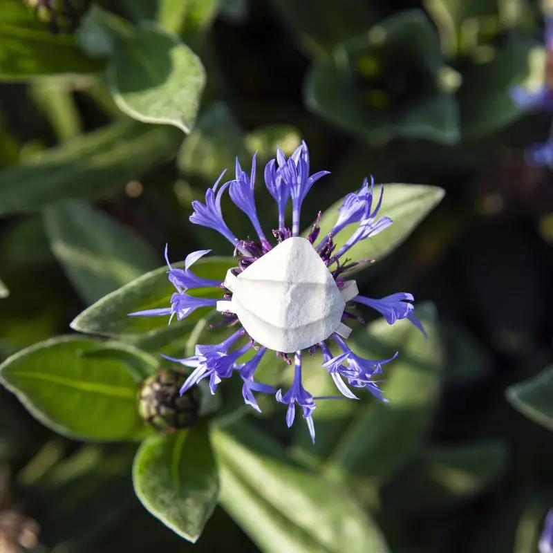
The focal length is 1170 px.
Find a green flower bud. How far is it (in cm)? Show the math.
Pixel: (168, 401)
Edge pixels: (146, 379), (191, 426)
Size in the image = sqrt((191 - 146)^2 + (426 - 379)^2) = 65 px
Actual size ≈ 1.4 cm
Distance from the camera = focal length * actual size / size in the image = 1170 * 1.4 / 65 = 25.2 cm
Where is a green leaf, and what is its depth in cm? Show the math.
Pixel: (404, 408)
Edge pixels: (360, 488), (428, 304)
Size in the image = sqrt((428 - 360)^2 + (488 - 304)^2) = 196 px
Actual size ≈ 5.0 cm
Distance from the camera = focal length * actual size / size in the image = 1170 * 5.0 / 196 = 29.8 cm
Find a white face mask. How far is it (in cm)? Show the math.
Pixel: (289, 297)
Edge pixels: (225, 286), (344, 304)
Size in the image = sqrt((344 - 225)^2 + (304 - 286)^2) = 120 px
Actual size ≈ 2.2 cm
Distance from the camera = focal length * actual size / size in the image = 1170 * 2.2 / 120 = 21.4 cm
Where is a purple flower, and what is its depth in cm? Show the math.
Pixel: (285, 285)
Edge pixels: (281, 151), (287, 424)
Size in the image = sqrt((287 - 281)^2 + (424 - 151)^2) = 273 px
Actual size ≈ 5.2 cm
Distance from the camera = focal length * actual size / size in the image = 1170 * 5.2 / 273 = 22.3 cm
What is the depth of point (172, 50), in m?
0.268
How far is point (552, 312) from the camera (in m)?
0.362
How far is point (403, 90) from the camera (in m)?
0.321
